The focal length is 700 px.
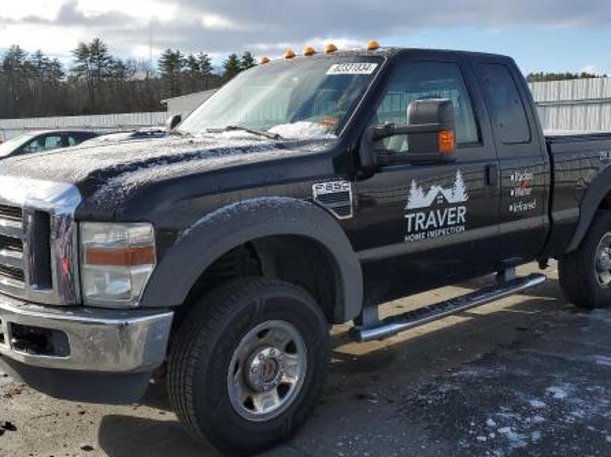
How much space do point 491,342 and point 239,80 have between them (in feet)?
8.98

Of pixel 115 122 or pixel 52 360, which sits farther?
pixel 115 122

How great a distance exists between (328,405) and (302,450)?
2.01ft

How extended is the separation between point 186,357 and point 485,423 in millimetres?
1714

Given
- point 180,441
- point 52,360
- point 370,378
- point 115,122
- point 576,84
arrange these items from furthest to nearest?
1. point 115,122
2. point 576,84
3. point 370,378
4. point 180,441
5. point 52,360

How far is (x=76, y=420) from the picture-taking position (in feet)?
13.1

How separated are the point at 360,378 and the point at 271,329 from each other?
133cm

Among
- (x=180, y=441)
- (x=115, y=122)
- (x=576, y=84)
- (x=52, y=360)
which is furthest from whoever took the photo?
(x=115, y=122)

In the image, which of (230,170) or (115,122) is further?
(115,122)

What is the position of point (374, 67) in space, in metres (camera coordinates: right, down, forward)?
(0.42, -0.97, 4.23)

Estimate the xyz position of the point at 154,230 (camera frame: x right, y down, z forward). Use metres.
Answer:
(-0.66, 0.01, 3.02)

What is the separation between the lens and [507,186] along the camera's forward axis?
4835mm

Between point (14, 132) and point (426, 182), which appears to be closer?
point (426, 182)

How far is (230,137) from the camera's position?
410 cm

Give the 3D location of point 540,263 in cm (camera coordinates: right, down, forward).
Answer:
(196, 29, 583)

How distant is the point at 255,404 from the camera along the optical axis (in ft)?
11.4

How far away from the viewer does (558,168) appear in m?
5.34

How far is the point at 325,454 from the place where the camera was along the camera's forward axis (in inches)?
136

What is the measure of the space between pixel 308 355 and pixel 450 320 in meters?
2.65

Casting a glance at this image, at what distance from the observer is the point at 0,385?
4560 millimetres

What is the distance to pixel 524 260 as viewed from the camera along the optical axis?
5.28m

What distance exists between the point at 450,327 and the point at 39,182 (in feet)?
11.9

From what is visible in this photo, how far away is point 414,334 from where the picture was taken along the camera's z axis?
18.2 feet
